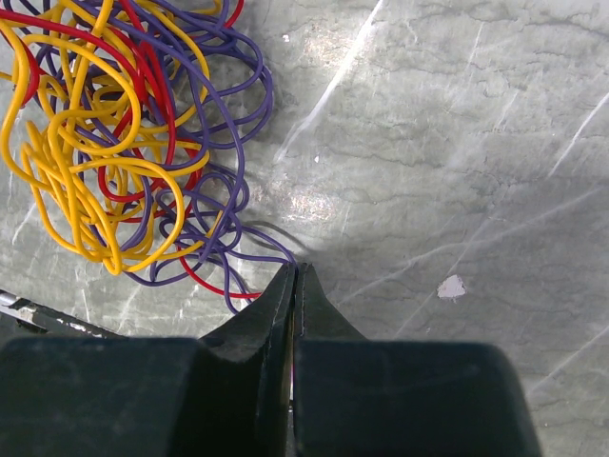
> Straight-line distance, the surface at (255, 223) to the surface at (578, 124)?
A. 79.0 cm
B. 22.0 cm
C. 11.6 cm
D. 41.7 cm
C.
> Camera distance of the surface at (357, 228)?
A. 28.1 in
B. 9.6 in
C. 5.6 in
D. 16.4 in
C.
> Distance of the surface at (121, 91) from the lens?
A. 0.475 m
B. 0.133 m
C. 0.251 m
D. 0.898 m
B.
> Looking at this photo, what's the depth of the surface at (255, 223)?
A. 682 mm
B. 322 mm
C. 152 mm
C.
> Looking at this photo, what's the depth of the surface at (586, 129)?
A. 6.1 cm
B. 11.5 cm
B.
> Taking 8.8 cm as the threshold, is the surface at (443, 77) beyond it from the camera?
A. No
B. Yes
B.
